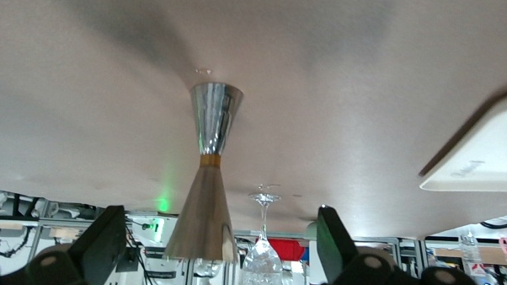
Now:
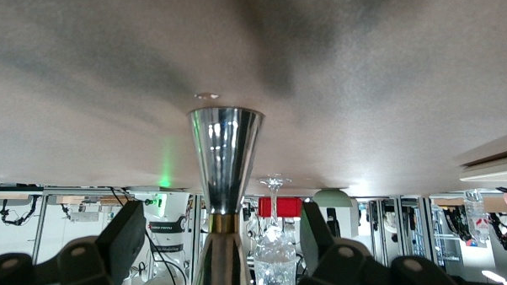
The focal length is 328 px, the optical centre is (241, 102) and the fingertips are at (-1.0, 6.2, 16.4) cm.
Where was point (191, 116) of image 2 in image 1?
[192, 92]
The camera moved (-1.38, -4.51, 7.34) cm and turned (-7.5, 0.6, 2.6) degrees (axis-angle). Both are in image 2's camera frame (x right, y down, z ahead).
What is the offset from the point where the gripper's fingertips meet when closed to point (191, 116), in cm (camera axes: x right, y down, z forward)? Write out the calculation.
Same point in image 1: (192, 92)
Lens distortion: small
With the camera's turn undone = (192, 92) rotated by (7.5, -0.6, -2.6) degrees = (186, 51)
Parallax in y = 51 - 116 = -65 px
Pixels from centre = 51 - 102 = -51 px
Depth = (focal length × move down - pixels from centre × move ahead) / parallax = (328 × (-4.51) - (-51) × 7.34) / (-65) = (-1479.28 - (-374.34)) / (-65) = -1104.94 / (-65) = 17.0 cm
Right of the camera = (x - centre x) × depth / focal length = (191 - 241) × 17.0 / 328 = -2.6 cm
Down from the camera = (y - centre y) × depth / focal length = (116 - 102) × 17.0 / 328 = 0.7 cm
From the fingertips = (right, down, depth) - fingertips = (-2.6, 0.7, 17.0) - (-1.0, 6.2, 16.4) = (-1.6, -5.5, 0.6) cm
If I closed now, would that point be between the fingertips? no
